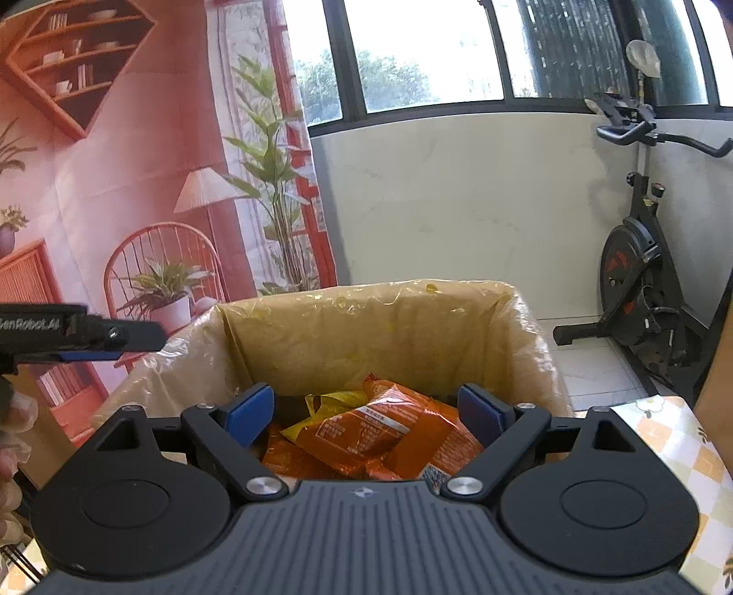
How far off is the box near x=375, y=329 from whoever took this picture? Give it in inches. 12.1 in
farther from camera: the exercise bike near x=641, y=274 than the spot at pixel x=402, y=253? No
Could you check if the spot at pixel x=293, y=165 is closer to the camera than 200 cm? Yes
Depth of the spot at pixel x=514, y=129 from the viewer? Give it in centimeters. 119.9 cm
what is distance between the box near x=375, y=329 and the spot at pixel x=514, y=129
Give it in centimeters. 132.2 cm
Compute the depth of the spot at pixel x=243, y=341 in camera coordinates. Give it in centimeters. 34.6 cm
